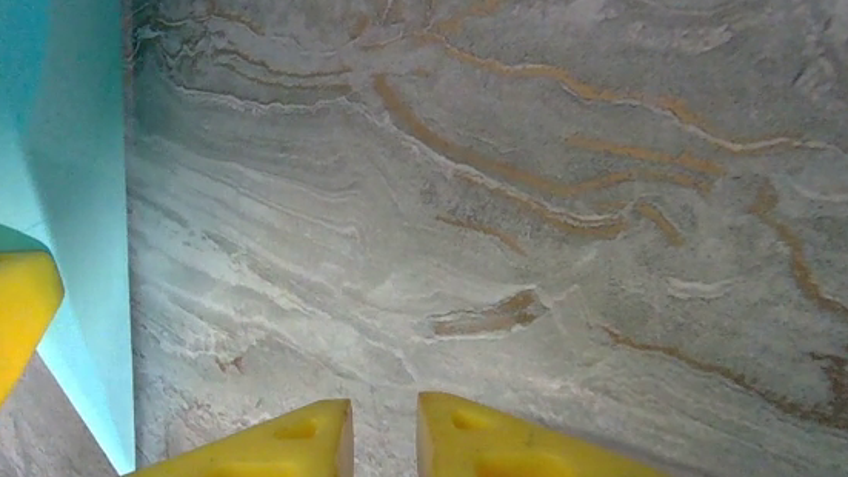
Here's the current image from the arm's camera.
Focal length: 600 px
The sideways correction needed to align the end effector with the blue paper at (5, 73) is 9.1 cm to the left.
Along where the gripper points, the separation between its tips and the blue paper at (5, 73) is 7.4 cm.
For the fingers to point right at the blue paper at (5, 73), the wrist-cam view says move up.
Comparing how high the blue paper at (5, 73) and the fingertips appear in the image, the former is higher.
